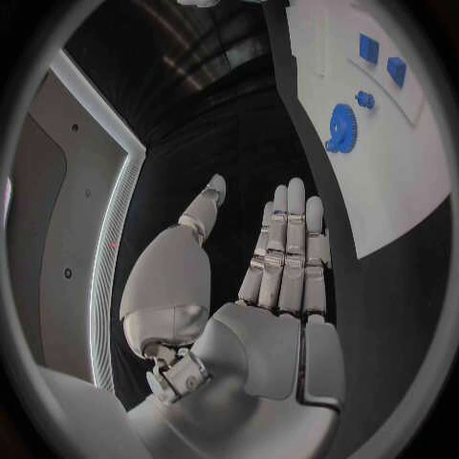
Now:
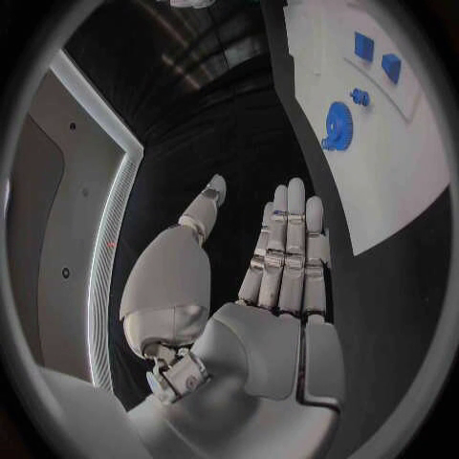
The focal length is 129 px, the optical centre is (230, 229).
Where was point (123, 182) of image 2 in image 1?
[125, 183]
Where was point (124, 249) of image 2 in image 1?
[126, 249]
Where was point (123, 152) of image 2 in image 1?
[125, 153]
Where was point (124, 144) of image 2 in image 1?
[126, 145]
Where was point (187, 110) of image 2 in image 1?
[189, 111]
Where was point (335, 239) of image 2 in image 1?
[337, 240]
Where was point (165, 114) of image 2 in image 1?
[167, 115]
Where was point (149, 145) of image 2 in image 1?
[151, 146]
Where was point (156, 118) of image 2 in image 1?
[158, 119]
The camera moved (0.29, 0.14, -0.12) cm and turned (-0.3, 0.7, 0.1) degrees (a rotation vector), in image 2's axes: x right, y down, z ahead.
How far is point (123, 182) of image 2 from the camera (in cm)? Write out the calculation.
Same point in image 1: (125, 183)
Lens distortion: too large to triangulate
Depth: about 119.7 cm
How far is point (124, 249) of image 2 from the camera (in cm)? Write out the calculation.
Same point in image 1: (126, 249)
Lens distortion: too large to triangulate
Depth: about 102.5 cm
